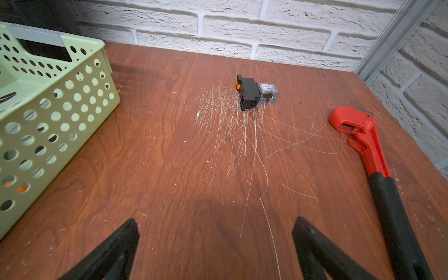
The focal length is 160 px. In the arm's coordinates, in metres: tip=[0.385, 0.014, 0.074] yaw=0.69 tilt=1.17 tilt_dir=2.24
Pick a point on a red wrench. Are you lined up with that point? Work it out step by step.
Red wrench: pixel (368, 150)
Going straight down, the gripper lands at: (215, 246)
Gap right in the picture ≈ 0.202 m
Gap up in the picture ≈ 0.102 m
Picture right, in the arm's axes = (cos(yaw), sin(yaw)) = (cos(0.69), sin(0.69)) = (0.771, 0.637)
Picture up, in the arm's axes = (-sin(yaw), cos(yaw)) = (-0.637, 0.771)
Move = gap right * picture right + gap up * picture up = 0.202 * (0.771, 0.637) + 0.102 * (-0.637, 0.771) = (0.091, 0.207) m
New position = tip + move = (0.385, 0.014) + (0.091, 0.207) = (0.476, 0.221) m
Length of the move = sqrt(0.091^2 + 0.207^2) = 0.226 m
Lined up (within 0.02 m)? 0.226 >= 0.02, so no
